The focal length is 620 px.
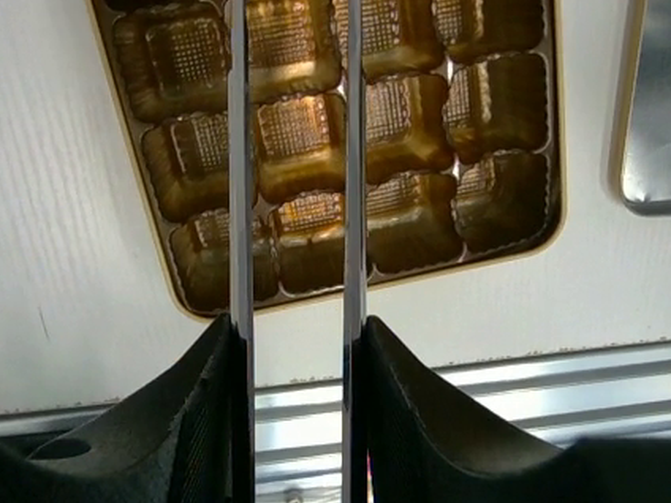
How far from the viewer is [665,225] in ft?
1.170

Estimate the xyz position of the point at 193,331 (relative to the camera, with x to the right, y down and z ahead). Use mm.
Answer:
(-78, 44, 338)

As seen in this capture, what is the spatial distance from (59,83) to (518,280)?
261mm

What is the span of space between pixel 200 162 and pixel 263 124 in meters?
0.036

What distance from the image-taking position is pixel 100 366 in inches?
13.26

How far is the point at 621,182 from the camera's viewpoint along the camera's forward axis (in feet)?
1.121

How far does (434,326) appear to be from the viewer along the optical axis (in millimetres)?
358

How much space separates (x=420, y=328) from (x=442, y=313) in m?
0.015

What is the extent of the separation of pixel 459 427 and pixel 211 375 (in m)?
0.043

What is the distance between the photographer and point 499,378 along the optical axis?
1.234 ft

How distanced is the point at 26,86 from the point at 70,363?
0.483ft

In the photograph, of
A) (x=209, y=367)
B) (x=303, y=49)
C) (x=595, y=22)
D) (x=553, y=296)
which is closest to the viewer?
(x=209, y=367)

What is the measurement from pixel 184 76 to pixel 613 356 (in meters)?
0.297

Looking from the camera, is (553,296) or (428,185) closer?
(428,185)

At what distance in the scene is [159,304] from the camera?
32.9 cm

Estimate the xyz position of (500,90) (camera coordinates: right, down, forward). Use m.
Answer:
(0.073, -0.071, 0.280)

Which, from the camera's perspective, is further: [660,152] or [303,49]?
[660,152]

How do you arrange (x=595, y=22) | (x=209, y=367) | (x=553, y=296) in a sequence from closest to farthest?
(x=209, y=367), (x=595, y=22), (x=553, y=296)

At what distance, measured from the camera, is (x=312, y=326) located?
1.137 ft

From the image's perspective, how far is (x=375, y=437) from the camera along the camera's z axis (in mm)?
106

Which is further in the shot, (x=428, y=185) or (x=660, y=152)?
(x=660, y=152)

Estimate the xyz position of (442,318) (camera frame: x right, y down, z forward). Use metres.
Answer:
(0.061, 0.038, 0.357)

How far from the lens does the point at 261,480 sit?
1.224 ft
